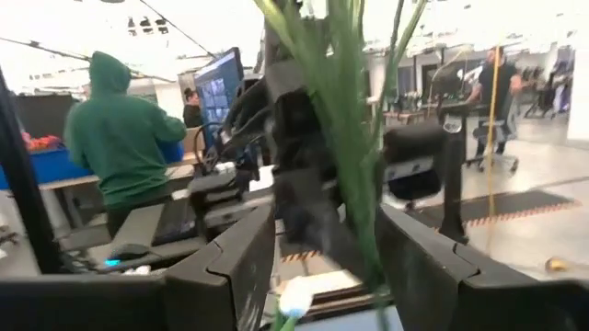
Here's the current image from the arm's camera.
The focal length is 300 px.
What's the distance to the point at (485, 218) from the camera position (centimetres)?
283.8 cm
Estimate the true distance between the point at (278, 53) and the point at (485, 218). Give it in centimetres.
323.3 cm
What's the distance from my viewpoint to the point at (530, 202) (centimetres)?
303.1 cm
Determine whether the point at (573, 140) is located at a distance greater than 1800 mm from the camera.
Yep
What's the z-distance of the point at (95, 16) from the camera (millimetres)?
3493 mm
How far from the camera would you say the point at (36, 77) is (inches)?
135.9 in
